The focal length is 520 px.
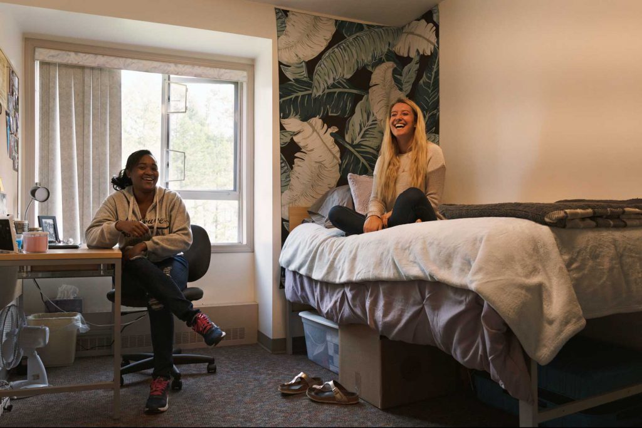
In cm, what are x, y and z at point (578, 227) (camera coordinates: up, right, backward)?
(-4, 81, -163)

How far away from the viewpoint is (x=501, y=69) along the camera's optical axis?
2.93 meters

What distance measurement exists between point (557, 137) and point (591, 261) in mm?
1136

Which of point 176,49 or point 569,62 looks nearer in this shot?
point 569,62

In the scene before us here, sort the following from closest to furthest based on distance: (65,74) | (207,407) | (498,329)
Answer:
(498,329) → (207,407) → (65,74)

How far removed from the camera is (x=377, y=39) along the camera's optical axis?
3.72 metres

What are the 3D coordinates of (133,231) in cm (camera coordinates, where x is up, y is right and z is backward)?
(-8, -85, -236)

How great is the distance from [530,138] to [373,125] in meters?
1.23

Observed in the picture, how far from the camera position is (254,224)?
371 centimetres

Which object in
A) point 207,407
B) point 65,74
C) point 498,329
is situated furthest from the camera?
point 65,74

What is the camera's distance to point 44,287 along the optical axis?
312 centimetres

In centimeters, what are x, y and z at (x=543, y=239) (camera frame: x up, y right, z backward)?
(-7, 66, -155)

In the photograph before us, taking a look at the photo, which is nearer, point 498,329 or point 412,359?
point 498,329

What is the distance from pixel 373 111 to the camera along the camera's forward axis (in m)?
3.71

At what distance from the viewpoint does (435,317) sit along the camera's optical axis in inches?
68.3

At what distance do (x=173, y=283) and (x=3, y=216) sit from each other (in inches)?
30.4

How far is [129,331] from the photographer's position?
3.23m

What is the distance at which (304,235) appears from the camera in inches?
114

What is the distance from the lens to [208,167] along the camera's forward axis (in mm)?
3713

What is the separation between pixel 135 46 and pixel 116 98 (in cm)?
37

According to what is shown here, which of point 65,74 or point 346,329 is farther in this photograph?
point 65,74

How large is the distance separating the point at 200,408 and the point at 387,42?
9.14ft

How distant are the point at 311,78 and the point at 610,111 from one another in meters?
1.84
